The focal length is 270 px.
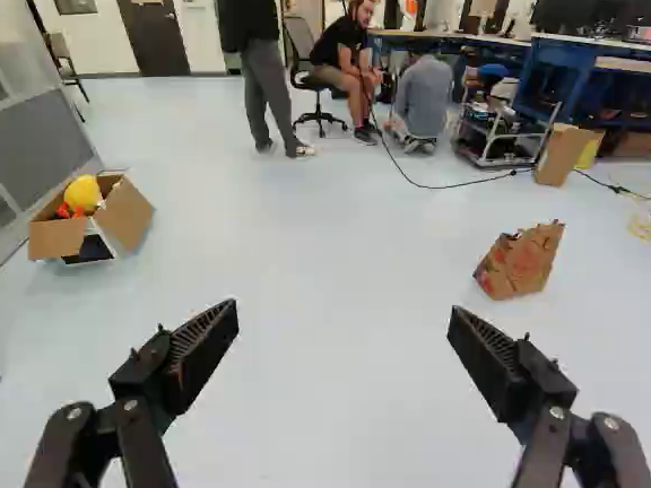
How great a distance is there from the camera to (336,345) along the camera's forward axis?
3.442ft

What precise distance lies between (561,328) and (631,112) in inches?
107.68

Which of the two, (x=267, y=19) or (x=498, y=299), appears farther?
(x=267, y=19)

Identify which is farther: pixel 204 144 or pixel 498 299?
pixel 204 144

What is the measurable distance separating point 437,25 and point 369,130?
116.59 inches

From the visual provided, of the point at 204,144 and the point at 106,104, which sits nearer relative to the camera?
the point at 204,144

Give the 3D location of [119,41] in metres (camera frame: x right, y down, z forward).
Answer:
(-3.859, -3.805, 5.220)

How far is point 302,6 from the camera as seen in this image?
6.198 meters

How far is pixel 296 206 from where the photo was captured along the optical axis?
1855mm

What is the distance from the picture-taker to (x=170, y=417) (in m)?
0.118

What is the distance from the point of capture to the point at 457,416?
841 millimetres

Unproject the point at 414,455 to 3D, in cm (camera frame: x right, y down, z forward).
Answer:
(26.3, 62.9, 76.5)

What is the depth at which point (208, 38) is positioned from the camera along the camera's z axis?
17.260ft

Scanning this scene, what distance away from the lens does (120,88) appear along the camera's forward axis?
4.707 m

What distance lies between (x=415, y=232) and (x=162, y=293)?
137.7 cm

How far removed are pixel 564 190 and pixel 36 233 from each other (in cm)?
326.2

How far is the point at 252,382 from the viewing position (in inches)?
37.27
